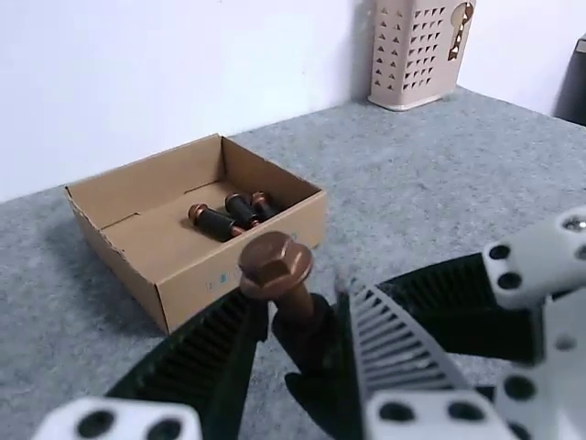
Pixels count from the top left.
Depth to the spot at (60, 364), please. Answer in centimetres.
Around 26.0cm.
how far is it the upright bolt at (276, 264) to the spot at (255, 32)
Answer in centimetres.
Looks like 46.2cm.
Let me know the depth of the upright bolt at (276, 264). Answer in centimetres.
Roughly 10.0cm from the viewpoint.
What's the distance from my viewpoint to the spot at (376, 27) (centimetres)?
It's about 57.8cm away.
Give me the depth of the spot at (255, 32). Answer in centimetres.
That's 49.6cm.
